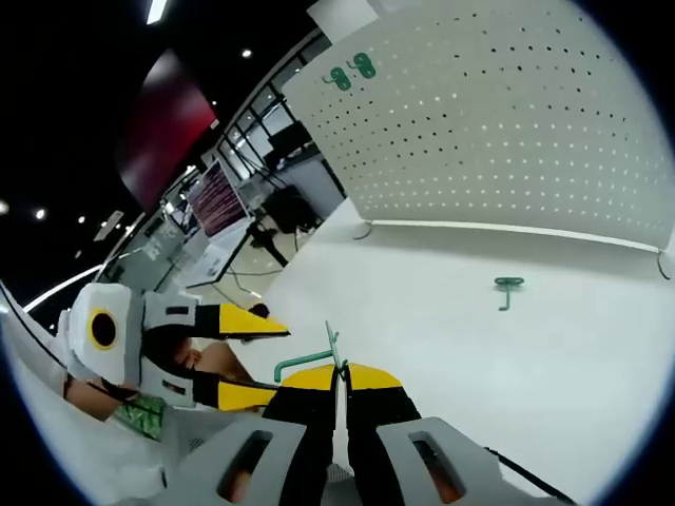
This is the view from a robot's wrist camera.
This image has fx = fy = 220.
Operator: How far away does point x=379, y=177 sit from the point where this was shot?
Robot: Roughly 40 centimeters.
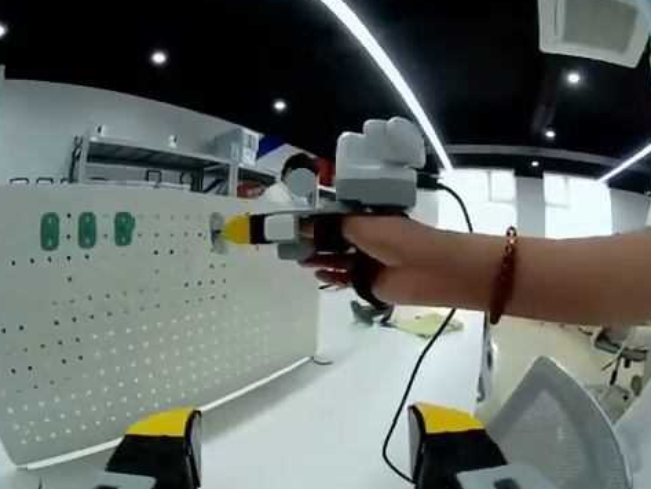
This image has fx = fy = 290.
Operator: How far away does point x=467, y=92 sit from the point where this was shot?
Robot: Roughly 317 centimeters.
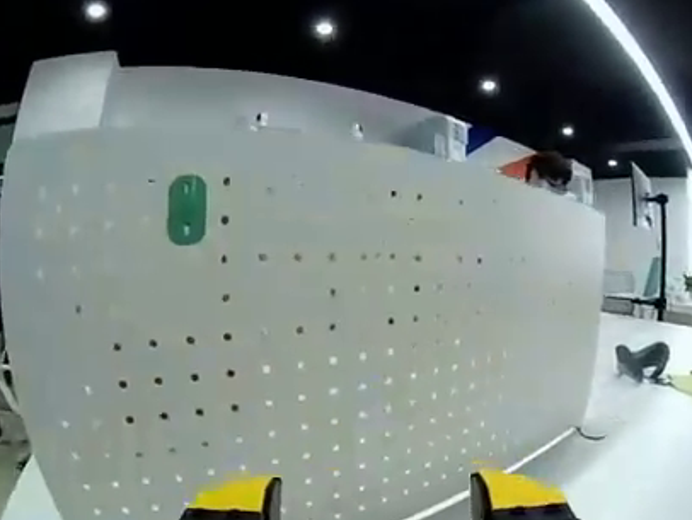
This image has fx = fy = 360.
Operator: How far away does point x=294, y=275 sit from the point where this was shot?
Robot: Roughly 25 centimeters.
